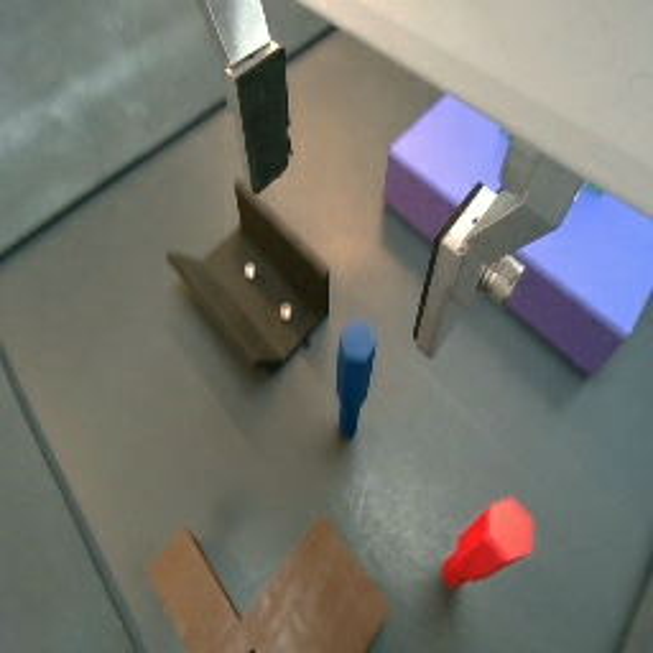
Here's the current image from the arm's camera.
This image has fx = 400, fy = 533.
Question: What is the direct line distance between the purple board at <547, 256> and the dark fixture at <251, 299>? Measure in millimetres. A rough figure will do.
Answer: 256

Question: Estimate the true distance between the point at <409, 309> and the point at <21, 388>. Measure in millimetres. A rough figure will do.
Answer: 345

Question: please estimate depth for the dark fixture at <251, 299>
Measure in millimetres. A rough figure will do.
Answer: 369

Question: How far is the point at <133, 437> located from the point at <29, 136>? Measure in millimetres. A rough figure will do.
Answer: 271

Question: Measure how far the point at <207, 358> and the point at <554, 284> are from each other. Measure in millimetres. A rough figure will do.
Answer: 293

